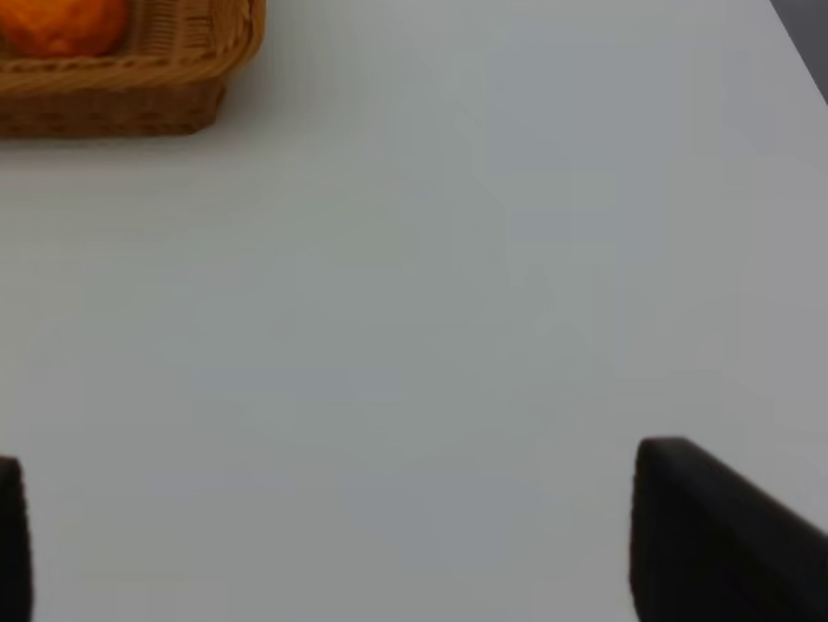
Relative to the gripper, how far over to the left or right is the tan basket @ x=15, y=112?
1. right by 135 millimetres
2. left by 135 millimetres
2. left by 135 millimetres
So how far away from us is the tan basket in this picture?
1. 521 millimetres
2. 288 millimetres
1. 521 millimetres
